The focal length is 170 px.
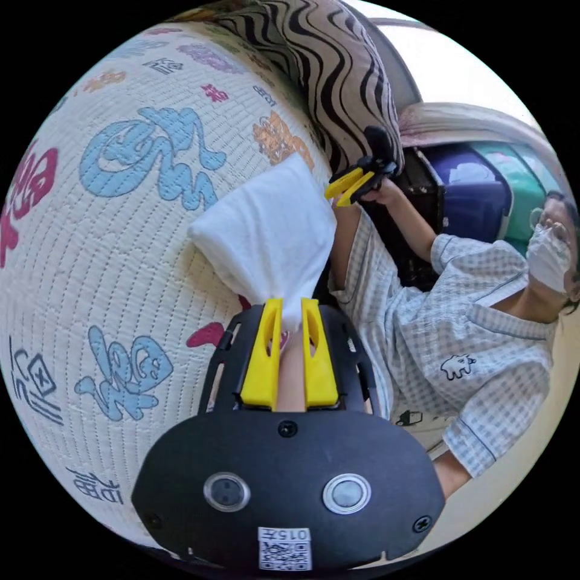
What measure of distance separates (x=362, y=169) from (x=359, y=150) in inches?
9.47

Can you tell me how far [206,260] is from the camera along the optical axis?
15.0 cm

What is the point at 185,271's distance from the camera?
5.23 inches

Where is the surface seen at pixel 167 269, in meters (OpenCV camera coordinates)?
(-0.106, -0.022, 0.119)

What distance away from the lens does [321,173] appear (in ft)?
1.29

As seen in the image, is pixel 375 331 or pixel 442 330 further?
pixel 375 331

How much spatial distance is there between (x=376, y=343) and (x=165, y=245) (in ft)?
1.34

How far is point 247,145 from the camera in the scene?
17.9cm

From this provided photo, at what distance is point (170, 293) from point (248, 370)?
10.4cm

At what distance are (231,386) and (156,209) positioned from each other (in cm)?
15.0

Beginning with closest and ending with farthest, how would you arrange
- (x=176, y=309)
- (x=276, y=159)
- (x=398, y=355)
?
(x=176, y=309) → (x=276, y=159) → (x=398, y=355)

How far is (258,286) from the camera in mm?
167

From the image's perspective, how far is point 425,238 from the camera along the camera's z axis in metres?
0.37

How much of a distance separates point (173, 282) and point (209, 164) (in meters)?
0.14

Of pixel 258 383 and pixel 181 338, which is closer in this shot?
pixel 258 383

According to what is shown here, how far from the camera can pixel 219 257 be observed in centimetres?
14.1

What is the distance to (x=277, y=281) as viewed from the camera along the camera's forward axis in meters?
0.18

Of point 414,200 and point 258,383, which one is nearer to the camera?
point 258,383

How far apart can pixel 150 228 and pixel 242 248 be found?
8.5 centimetres

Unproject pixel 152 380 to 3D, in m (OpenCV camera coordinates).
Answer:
(-0.117, 0.071, 0.102)

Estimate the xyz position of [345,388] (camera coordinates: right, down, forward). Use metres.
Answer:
(0.023, 0.039, 0.063)

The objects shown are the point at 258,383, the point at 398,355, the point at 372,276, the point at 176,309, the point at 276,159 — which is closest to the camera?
the point at 258,383

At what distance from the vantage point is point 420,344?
265mm
